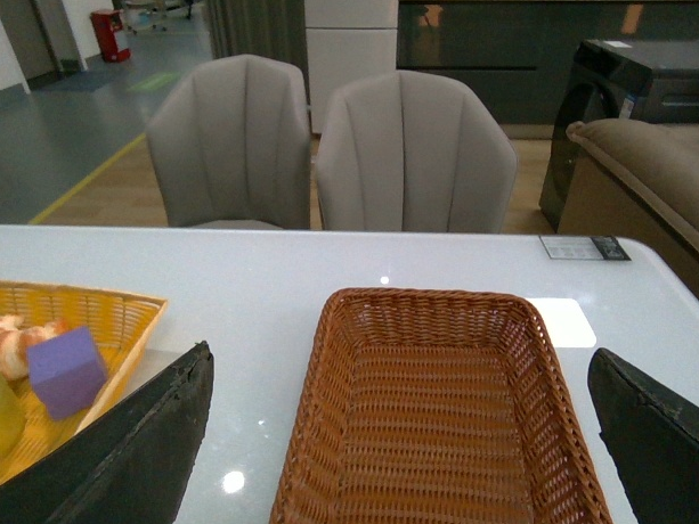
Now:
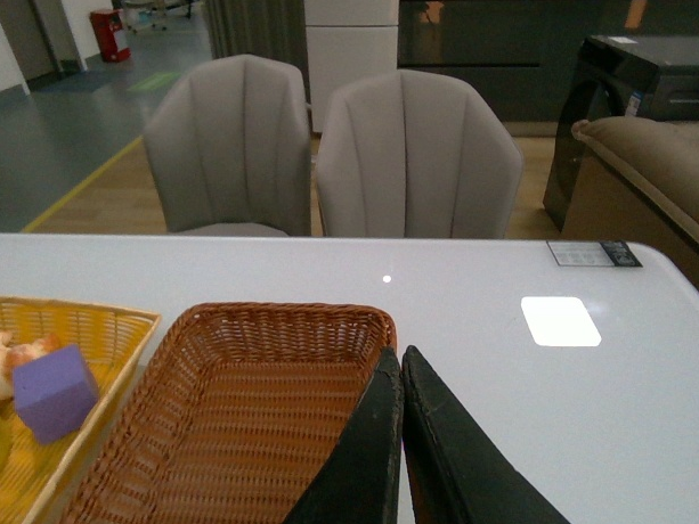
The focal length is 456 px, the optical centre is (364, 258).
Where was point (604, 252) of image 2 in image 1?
[595, 246]
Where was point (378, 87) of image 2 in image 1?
[377, 86]
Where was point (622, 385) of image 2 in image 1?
hidden
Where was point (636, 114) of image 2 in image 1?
[630, 116]
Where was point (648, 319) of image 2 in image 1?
[636, 310]
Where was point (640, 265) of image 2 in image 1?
[628, 259]
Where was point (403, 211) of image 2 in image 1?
[401, 209]
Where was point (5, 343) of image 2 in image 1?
[17, 326]
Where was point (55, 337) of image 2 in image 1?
[65, 321]
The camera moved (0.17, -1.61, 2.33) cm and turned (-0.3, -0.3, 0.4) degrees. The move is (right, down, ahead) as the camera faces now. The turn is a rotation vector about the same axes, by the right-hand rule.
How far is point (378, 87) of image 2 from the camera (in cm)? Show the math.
Same point in image 1: (377, 86)
Lens distortion: small
Without the rotation = (377, 86) rotated by (0.3, 0.3, -0.4) degrees = (378, 83)
Disparity in y = 83 − 87 = -4 px, too small to triangulate
Estimated depth ≈ 98.0 cm
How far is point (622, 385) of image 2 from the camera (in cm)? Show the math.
Same point in image 1: hidden, so can't triangulate
Estimated depth ≈ 53.4 cm
